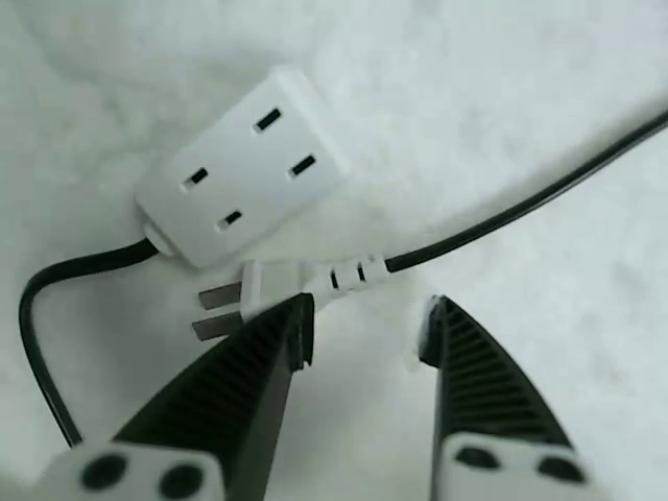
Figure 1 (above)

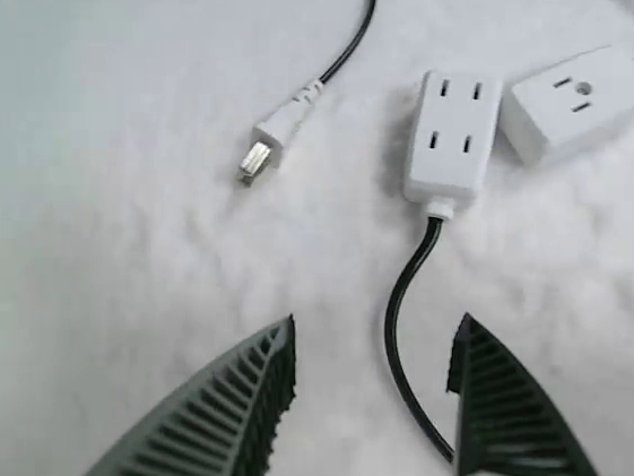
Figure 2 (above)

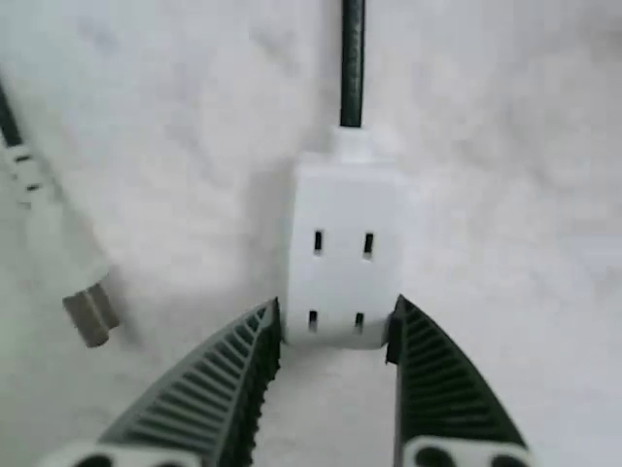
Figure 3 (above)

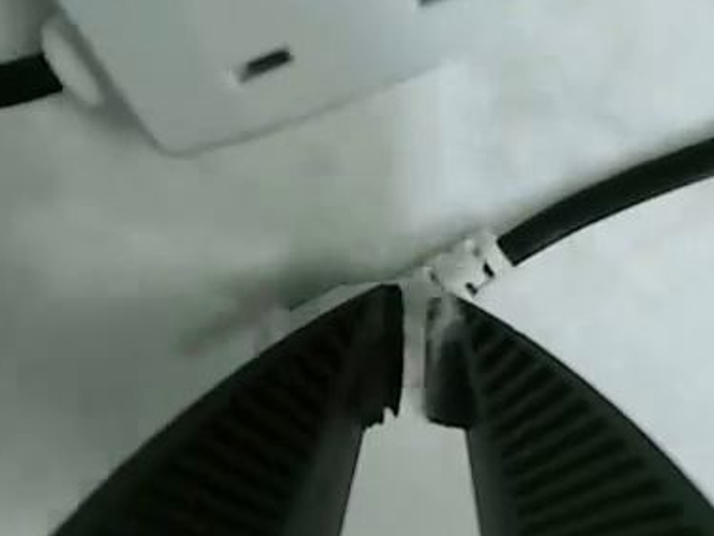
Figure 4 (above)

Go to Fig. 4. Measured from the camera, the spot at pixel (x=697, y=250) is 136 millimetres away.
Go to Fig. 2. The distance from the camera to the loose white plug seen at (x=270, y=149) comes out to 173 millimetres.
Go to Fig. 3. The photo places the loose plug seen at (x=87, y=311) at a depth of 119 millimetres.
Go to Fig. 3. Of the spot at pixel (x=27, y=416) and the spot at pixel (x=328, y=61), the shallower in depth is the spot at pixel (x=328, y=61).
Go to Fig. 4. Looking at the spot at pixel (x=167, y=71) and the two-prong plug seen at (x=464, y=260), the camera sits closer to the spot at pixel (x=167, y=71).
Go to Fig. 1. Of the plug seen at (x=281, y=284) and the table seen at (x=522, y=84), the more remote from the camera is the plug.
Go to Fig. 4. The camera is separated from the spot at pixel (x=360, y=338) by 121 millimetres.
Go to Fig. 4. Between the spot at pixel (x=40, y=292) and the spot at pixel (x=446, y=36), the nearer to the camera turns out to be the spot at pixel (x=446, y=36).
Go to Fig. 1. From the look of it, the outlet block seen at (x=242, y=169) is 120 millimetres from the camera.
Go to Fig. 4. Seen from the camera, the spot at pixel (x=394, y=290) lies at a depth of 134 millimetres.
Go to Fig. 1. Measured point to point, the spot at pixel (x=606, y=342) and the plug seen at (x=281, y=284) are 94 millimetres apart.
